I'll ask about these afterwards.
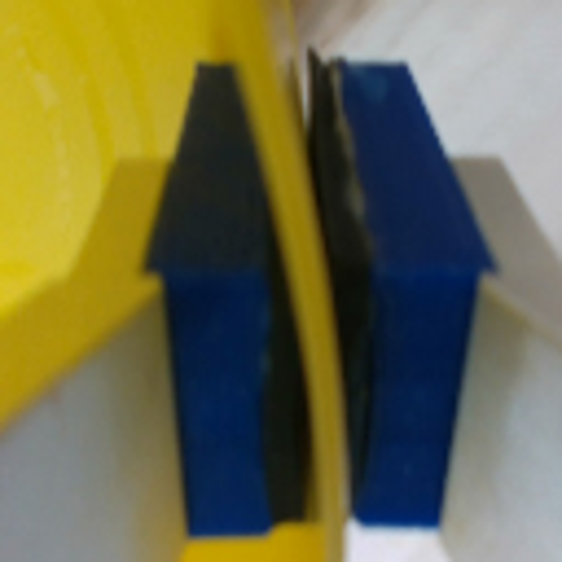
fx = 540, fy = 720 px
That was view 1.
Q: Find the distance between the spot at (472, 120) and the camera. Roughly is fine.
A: Approximately 143 millimetres
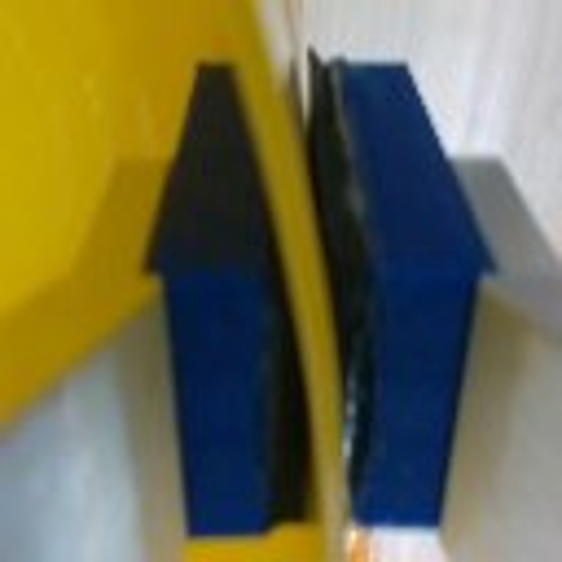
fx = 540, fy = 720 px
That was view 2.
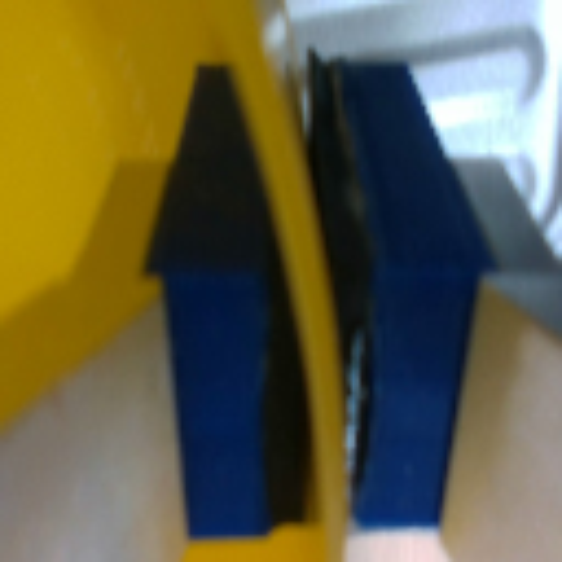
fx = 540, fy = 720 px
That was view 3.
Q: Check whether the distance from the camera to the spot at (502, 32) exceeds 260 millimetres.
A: No
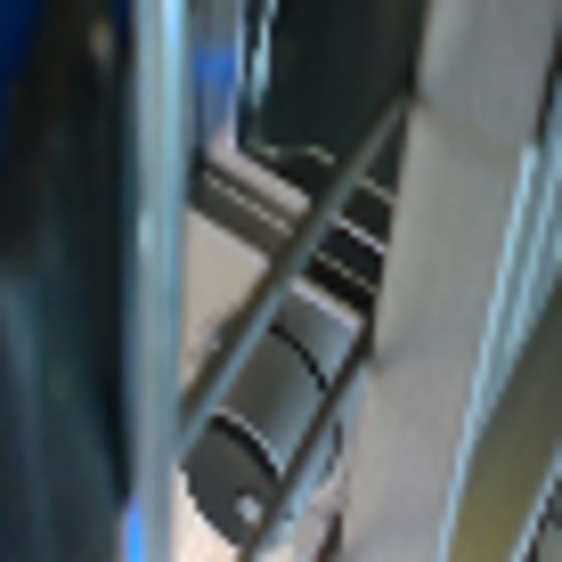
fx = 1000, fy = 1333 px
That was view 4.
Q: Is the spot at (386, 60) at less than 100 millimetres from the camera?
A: No
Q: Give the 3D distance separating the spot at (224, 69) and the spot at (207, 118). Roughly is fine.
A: Approximately 10 millimetres
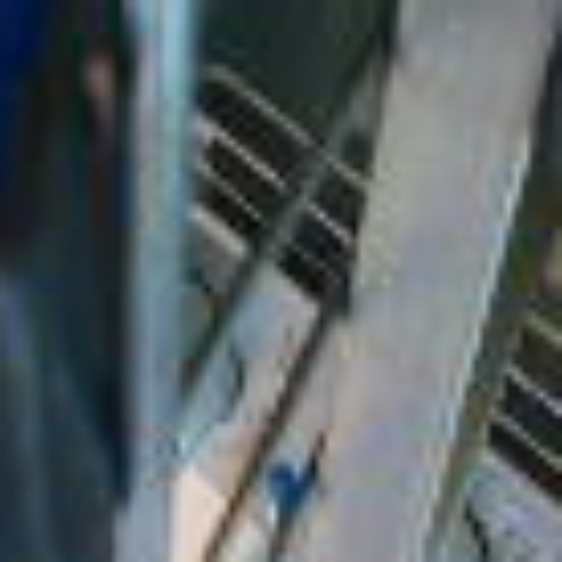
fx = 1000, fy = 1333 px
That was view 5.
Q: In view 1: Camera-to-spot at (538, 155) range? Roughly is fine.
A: Approximately 145 millimetres
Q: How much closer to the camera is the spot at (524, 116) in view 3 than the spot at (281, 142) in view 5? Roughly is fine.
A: 110 millimetres
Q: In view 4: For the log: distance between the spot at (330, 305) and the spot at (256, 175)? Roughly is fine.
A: Approximately 31 millimetres
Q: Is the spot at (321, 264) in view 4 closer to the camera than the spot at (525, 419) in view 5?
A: No
